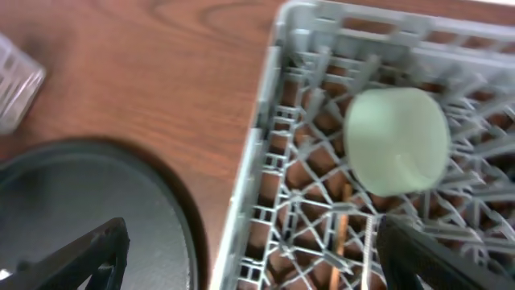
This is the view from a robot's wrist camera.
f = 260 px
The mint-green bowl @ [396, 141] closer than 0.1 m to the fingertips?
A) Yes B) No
B
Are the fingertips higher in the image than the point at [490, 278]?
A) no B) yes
B
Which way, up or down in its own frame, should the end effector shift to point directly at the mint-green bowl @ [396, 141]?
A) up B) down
B
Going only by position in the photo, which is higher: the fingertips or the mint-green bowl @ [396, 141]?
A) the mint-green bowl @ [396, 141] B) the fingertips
A
